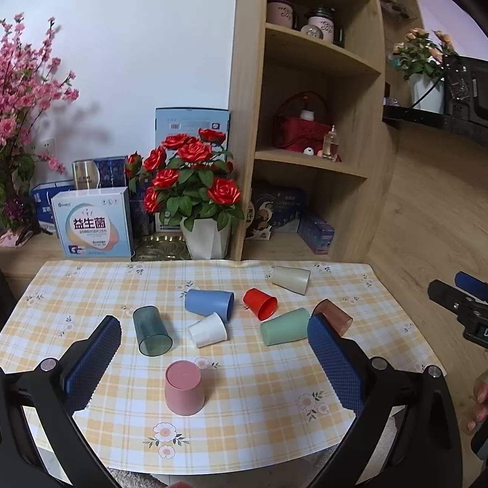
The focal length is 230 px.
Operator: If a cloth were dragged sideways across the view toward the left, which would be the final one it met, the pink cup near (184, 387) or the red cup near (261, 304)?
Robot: the pink cup
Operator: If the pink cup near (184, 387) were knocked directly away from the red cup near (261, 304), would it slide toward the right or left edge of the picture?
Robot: left
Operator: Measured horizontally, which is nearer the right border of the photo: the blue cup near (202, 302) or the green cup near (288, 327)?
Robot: the green cup
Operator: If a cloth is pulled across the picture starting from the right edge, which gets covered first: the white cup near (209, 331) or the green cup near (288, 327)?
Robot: the green cup
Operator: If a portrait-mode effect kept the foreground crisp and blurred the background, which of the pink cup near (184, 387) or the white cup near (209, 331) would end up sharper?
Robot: the pink cup
